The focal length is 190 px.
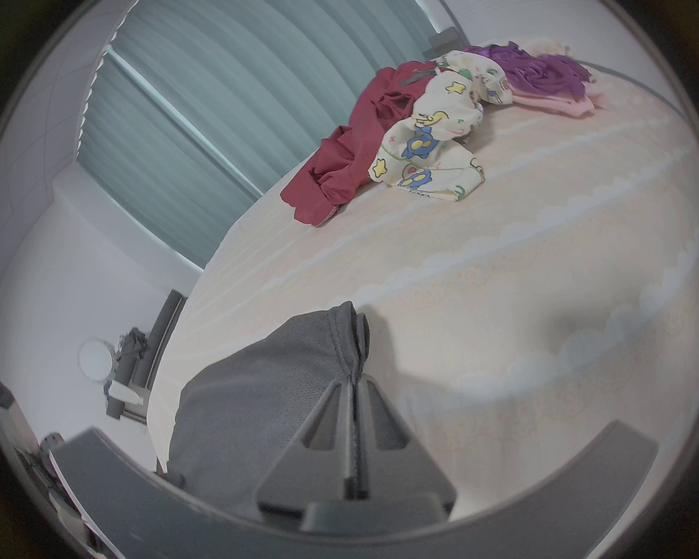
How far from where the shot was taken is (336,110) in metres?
1.010

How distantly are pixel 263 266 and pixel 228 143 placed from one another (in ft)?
4.973

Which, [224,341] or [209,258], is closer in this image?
[224,341]

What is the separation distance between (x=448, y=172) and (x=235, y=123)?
1.634 metres

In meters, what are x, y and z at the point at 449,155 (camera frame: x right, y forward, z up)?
(0.106, 0.163, 0.132)

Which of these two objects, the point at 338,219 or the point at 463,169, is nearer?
the point at 463,169

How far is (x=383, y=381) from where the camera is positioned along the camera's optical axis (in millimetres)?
99

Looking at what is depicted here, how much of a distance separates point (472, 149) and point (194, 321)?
0.773 m

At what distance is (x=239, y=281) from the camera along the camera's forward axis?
371mm

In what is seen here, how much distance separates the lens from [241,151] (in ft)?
3.869

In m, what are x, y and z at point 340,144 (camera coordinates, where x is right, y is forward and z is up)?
(-0.014, 0.262, 0.216)

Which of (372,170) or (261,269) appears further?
(261,269)

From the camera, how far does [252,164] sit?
50.19 inches

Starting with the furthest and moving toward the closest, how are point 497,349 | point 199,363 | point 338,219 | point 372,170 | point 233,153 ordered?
point 233,153, point 199,363, point 338,219, point 372,170, point 497,349

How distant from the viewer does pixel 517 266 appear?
0.084 metres

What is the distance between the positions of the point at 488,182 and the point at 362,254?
13.0 cm

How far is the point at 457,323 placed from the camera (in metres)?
0.092

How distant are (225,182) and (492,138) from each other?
74.09 inches

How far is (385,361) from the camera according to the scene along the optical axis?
105 mm

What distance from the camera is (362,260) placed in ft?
0.548

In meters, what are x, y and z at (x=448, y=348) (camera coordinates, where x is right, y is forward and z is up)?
(0.052, 0.088, -0.036)

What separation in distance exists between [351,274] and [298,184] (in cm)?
27.3

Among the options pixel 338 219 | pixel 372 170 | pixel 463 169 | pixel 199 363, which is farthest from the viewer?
pixel 199 363
